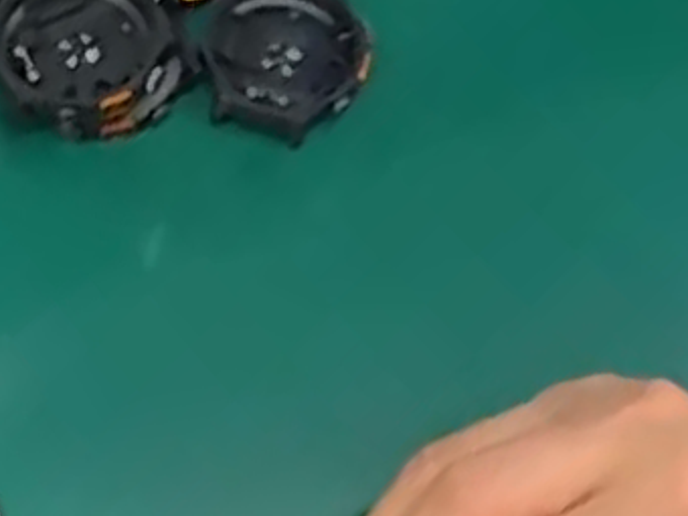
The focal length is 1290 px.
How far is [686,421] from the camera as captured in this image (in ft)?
0.914

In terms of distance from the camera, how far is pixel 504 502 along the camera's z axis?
0.270m

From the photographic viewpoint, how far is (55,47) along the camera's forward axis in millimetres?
367

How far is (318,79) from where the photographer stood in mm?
385

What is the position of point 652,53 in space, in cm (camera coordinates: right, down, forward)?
(15.3, -10.3, 67.8)

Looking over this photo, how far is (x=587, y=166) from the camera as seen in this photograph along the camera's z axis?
76.0 cm

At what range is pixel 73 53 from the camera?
0.368m

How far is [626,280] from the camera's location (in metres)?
0.811

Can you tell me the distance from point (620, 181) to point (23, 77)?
0.474m

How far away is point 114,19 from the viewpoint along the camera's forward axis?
0.372 meters

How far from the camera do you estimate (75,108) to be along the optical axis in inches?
13.82

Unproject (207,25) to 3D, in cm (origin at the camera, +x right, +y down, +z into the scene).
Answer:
(-4.1, -7.0, 38.8)

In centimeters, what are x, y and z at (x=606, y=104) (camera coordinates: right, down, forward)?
(13.8, -8.2, 71.8)
